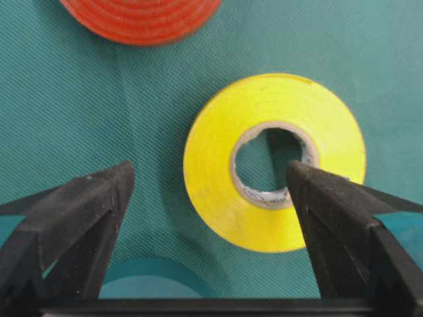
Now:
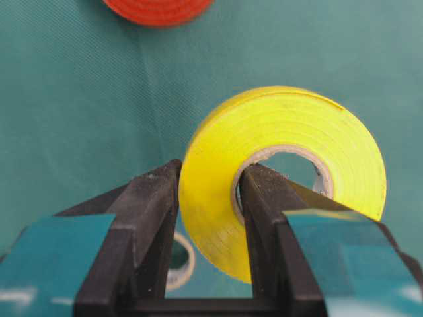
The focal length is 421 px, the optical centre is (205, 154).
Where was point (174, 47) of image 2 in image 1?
[164, 72]
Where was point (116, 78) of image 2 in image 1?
[89, 110]
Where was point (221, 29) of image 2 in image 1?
[223, 48]
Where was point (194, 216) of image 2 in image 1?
moved
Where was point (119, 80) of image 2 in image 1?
[93, 112]
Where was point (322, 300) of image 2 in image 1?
on the gripper
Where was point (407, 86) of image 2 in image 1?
out of view
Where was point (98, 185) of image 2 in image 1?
hidden
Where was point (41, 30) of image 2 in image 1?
out of view
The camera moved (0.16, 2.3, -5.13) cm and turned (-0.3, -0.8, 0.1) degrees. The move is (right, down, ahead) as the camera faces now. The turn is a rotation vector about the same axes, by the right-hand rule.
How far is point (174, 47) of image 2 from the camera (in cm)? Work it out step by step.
In image 1: (164, 72)
Lens distortion: small
Without the rotation = (164, 72) rotated by (0.3, 0.8, -0.1) degrees = (170, 70)
Shift in y = 70 - 47 = 23 px
Pixels from centre = 70 - 154 = -84 px
Depth = (focal length × move down - pixels from centre × move ahead) / shift = (421 × 2.3 - (-84) × (-5.13)) / 23 = (968.3 - 430.92) / 23 = 537.38 / 23 = 23.4 cm
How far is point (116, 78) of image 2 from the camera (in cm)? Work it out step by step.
In image 1: (89, 110)
Lens distortion: small
Without the rotation = (89, 110) rotated by (0.3, 0.8, -0.1) degrees = (95, 108)
Shift in y = 108 - 78 = 30 px
Pixels from centre = 108 - 154 = -46 px
Depth = (focal length × move down - pixels from centre × move ahead) / shift = (421 × 2.3 - (-46) × (-5.13)) / 30 = (968.3 - 235.98) / 30 = 732.32 / 30 = 24.4 cm
